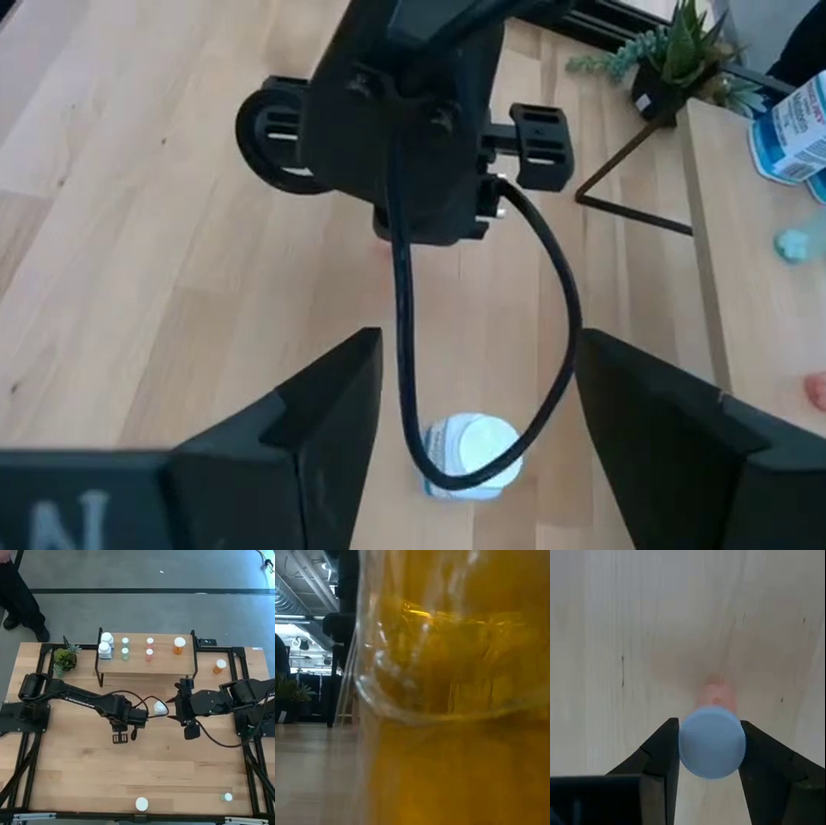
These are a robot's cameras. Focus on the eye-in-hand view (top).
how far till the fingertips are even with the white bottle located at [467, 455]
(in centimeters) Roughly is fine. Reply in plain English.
Measured along the approach axis, the fingertips are short of the white bottle located at [467, 455] by 12 cm.
